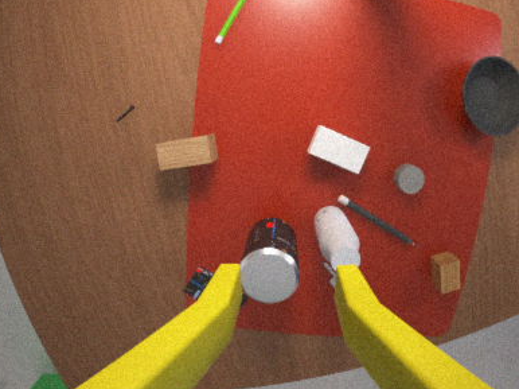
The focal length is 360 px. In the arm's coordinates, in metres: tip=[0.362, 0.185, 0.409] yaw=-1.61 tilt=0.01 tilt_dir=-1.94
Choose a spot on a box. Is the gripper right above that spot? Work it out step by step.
Box: pixel (338, 150)
Going straight down, the gripper lands at: (285, 158)
Error right in the image ≈ 0.063 m
Error up in the image ≈ 0.014 m
Image right, in the arm's axes = (cos(yaw), sin(yaw)) = (cos(-1.61), sin(-1.61)) = (-0.039, -0.999)
Image up, in the arm's axes = (-sin(yaw), cos(yaw)) = (0.999, -0.039)
Move = error right · image right + error up · image up = 0.063 · (-0.039, -0.999) + 0.014 · (0.999, -0.039) = (0.012, -0.063) m
Goal = tip + move = (0.362, 0.185) + (0.012, -0.063) = (0.374, 0.122) m
Distance to move = √(0.012² + (-0.063)²) = 0.064 m
Lined up (within 0.02 m)? 0.064 ≥ 0.02, so no
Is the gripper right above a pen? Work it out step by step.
Pen: pixel (374, 220)
Going straight down, the gripper lands at: (285, 158)
Error right in the image ≈ 0.120 m
Error up in the image ≈ -0.081 m
Image right, in the arm's axes = (cos(yaw), sin(yaw)) = (cos(-1.61), sin(-1.61)) = (-0.039, -0.999)
Image up, in the arm's axes = (-sin(yaw), cos(yaw)) = (0.999, -0.039)
Move = error right · image right + error up · image up = 0.120 · (-0.039, -0.999) + (-0.081) · (0.999, -0.039) = (-0.086, -0.117) m
Goal = tip + move = (0.362, 0.185) + (-0.086, -0.117) = (0.276, 0.068) m
Distance to move = √((-0.086)² + (-0.117)²) = 0.145 m
Lined up (within 0.02 m)? 0.145 ≥ 0.02, so no
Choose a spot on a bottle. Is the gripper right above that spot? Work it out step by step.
Bottle: pixel (336, 237)
Going straight down, the gripper lands at: (285, 158)
Error right in the image ≈ 0.054 m
Error up in the image ≈ -0.071 m
Image right, in the arm's axes = (cos(yaw), sin(yaw)) = (cos(-1.61), sin(-1.61)) = (-0.039, -0.999)
Image up, in the arm's axes = (-sin(yaw), cos(yaw)) = (0.999, -0.039)
Move = error right · image right + error up · image up = 0.054 · (-0.039, -0.999) + (-0.071) · (0.999, -0.039) = (-0.073, -0.051) m
Goal = tip + move = (0.362, 0.185) + (-0.073, -0.051) = (0.289, 0.134) m
Distance to move = √((-0.073)² + (-0.051)²) = 0.089 m
Lined up (within 0.02 m)? 0.089 ≥ 0.02, so no
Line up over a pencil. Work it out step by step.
Pencil: pixel (234, 14)
Going straight down, the gripper lands at: (285, 158)
Error right in the image ≈ -0.068 m
Error up in the image ≈ 0.189 m
Image right, in the arm's axes = (cos(yaw), sin(yaw)) = (cos(-1.61), sin(-1.61)) = (-0.039, -0.999)
Image up, in the arm's axes = (-sin(yaw), cos(yaw)) = (0.999, -0.039)
Move = error right · image right + error up · image up = -0.068 · (-0.039, -0.999) + 0.189 · (0.999, -0.039) = (0.191, 0.061) m
Goal = tip + move = (0.362, 0.185) + (0.191, 0.061) = (0.553, 0.246) m
Distance to move = √(0.191² + 0.061²) = 0.201 m
Lined up before moving (within 0.02 m)? 0.201 ≥ 0.02, so no
